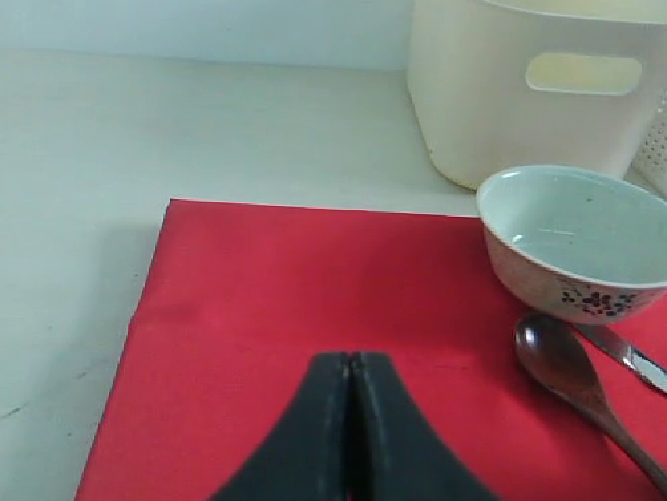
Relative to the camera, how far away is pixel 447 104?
48.5 cm

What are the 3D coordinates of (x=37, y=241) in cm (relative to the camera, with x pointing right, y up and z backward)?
(-18.6, 0.6, -41.9)

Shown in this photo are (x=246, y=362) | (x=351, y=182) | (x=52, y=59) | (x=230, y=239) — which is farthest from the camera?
(x=52, y=59)

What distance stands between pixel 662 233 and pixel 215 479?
27.7 cm

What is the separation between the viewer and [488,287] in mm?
387

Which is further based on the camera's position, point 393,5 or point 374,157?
point 393,5

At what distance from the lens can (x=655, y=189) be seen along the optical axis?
20.77 inches

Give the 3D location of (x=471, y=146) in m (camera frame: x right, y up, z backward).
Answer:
(0.101, 0.076, -0.476)

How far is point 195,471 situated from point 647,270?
0.266 m

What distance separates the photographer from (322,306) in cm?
36.7

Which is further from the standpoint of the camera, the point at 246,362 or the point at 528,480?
the point at 246,362

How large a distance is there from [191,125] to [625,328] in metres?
0.372

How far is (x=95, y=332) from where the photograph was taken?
1.188ft

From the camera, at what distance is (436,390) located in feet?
1.071

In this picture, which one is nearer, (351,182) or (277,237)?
(277,237)

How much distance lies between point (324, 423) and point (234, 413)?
227 millimetres

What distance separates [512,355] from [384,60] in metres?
0.416

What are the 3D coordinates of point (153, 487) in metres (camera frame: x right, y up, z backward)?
(-0.074, -0.097, -0.276)

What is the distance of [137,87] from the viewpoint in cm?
60.5

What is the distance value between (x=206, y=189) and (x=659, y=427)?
32.6cm

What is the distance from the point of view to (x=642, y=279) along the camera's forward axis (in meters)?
0.372

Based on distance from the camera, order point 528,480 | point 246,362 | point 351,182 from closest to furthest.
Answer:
point 528,480 → point 246,362 → point 351,182

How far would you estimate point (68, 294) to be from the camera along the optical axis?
38.4cm
